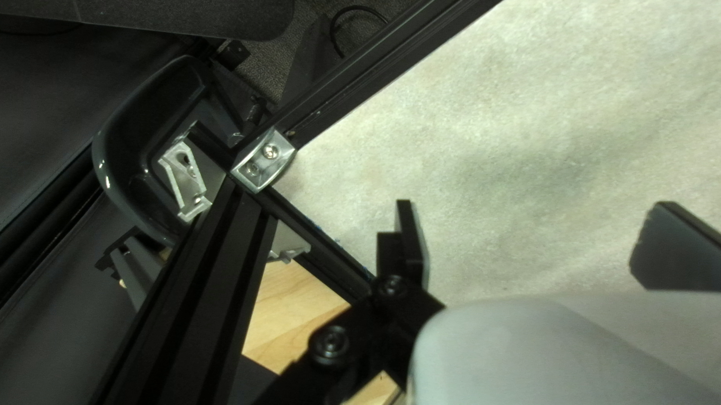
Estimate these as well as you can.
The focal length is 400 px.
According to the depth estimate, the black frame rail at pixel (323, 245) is 26.1 cm from the camera.
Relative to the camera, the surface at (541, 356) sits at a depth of 6.9 cm.
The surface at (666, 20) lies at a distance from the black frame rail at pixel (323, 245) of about 21.6 cm.
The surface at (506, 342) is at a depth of 7.3 cm.
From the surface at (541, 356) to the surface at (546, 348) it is 0.2 cm.
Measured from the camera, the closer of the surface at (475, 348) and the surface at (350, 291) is the surface at (475, 348).
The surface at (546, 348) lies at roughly 7.1 cm from the camera.
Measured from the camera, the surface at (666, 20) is 18.9 cm away.
